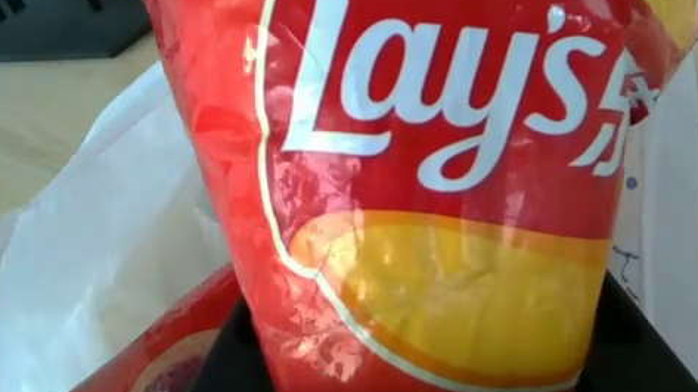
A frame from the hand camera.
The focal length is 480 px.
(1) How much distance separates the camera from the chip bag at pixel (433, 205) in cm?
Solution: ~6.0 cm
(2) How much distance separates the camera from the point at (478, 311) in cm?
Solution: ~6.2 cm
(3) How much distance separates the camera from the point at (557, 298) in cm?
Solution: ~6.3 cm
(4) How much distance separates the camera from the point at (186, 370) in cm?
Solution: ~10.3 cm
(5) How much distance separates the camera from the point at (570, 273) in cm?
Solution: ~6.3 cm
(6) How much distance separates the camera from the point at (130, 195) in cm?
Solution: ~20.1 cm
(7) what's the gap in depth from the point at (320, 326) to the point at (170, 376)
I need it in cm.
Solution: ~3.5 cm
